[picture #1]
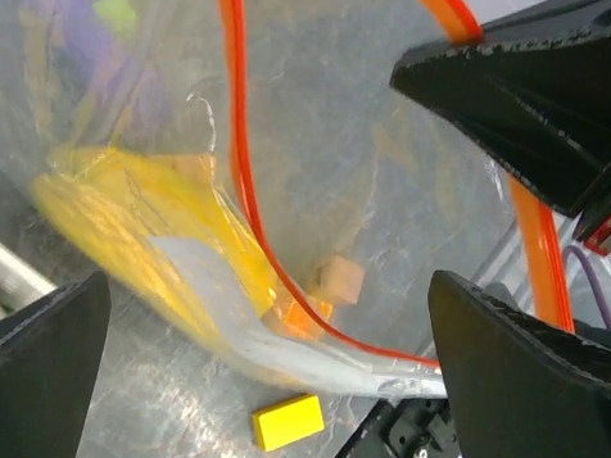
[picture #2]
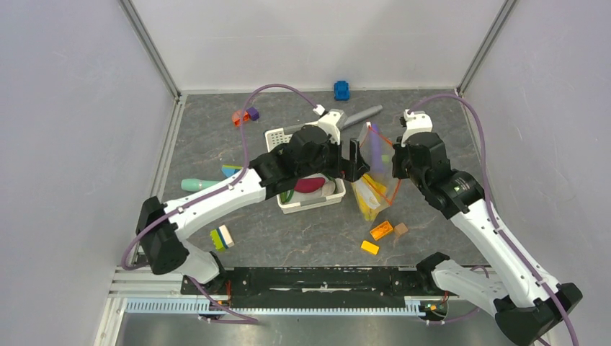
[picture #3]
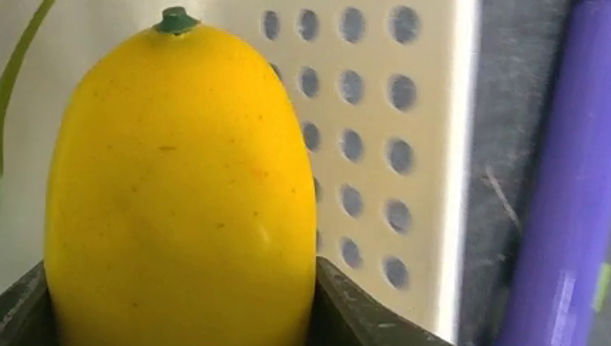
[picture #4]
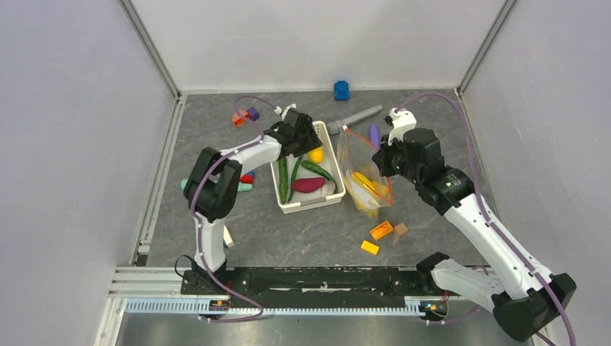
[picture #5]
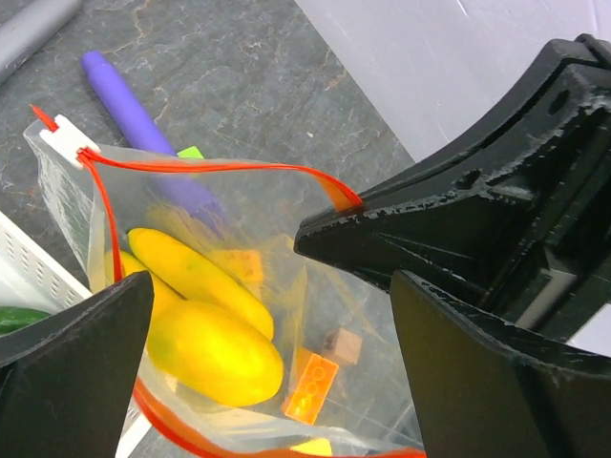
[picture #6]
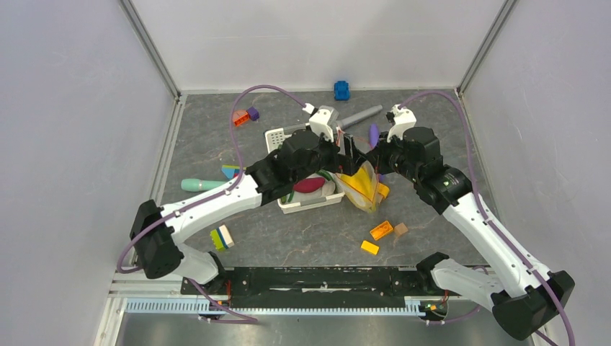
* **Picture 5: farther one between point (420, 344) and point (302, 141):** Point (302, 141)
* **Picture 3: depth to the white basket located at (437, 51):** 0.137 m
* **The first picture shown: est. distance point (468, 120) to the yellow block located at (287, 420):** 0.280 m
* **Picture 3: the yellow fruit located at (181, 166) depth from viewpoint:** 0.102 m
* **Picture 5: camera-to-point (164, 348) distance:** 0.269 m
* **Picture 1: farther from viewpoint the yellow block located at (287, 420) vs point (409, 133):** Point (409, 133)
